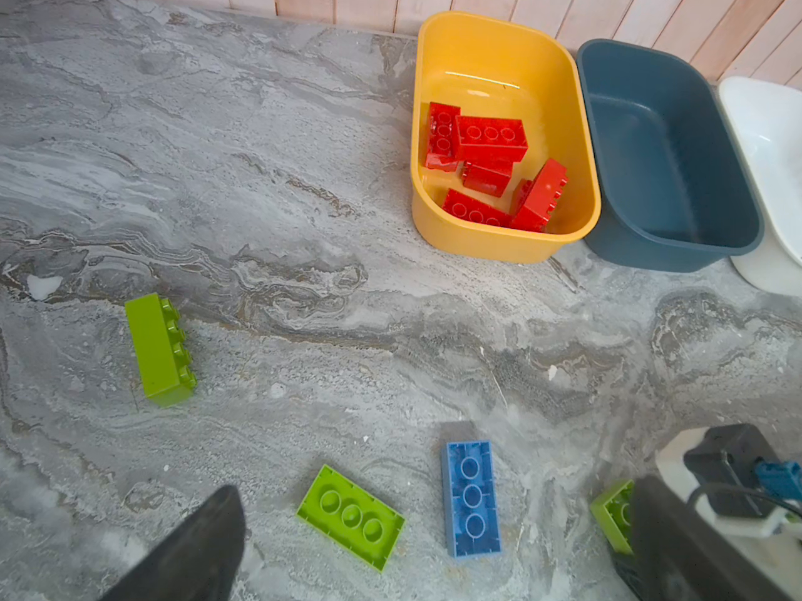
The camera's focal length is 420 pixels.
breadth of the blue lego at (472, 520): 36 mm.
the lime green lego at (163, 358) or the red lego at (534, 199) farther away: The red lego.
